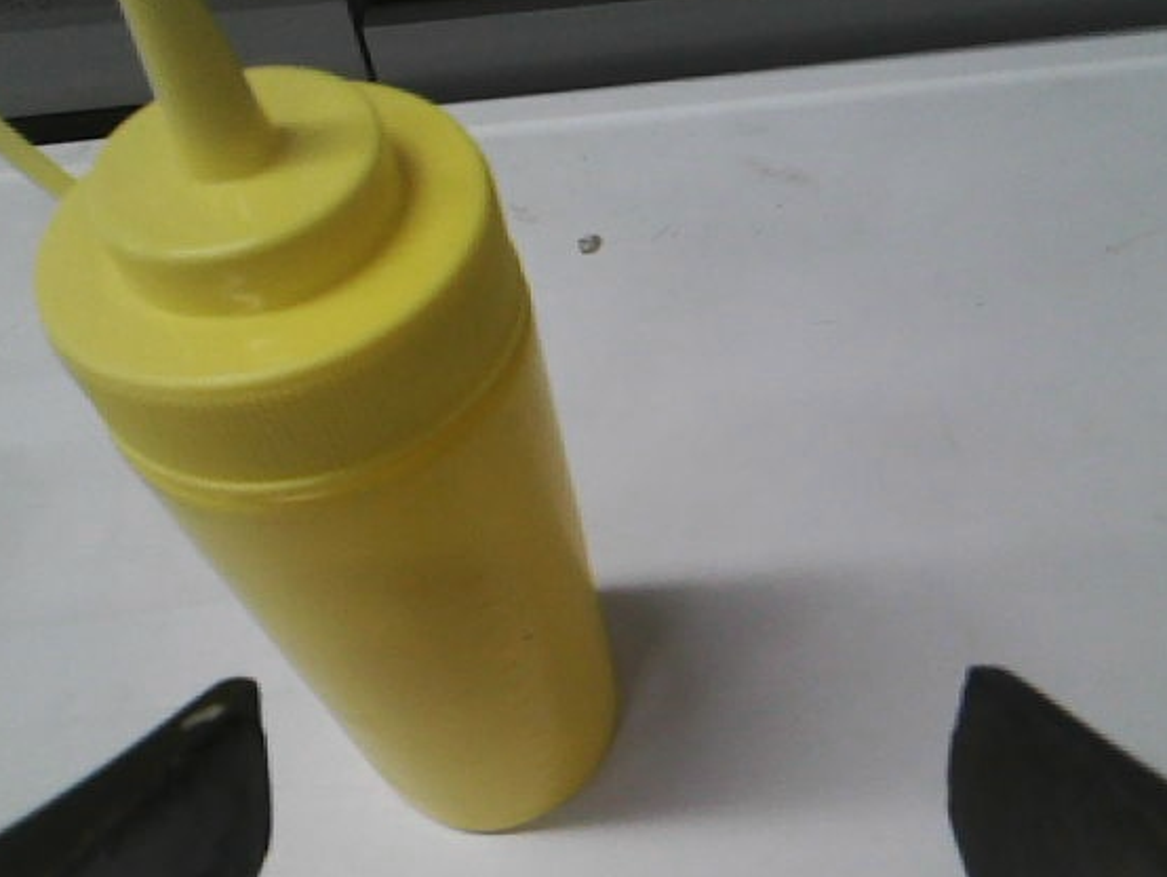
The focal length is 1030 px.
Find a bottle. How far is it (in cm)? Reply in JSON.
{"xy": [283, 291], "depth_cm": 12.5}
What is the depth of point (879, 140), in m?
0.387
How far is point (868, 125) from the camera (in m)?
0.393
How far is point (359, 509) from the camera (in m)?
0.144
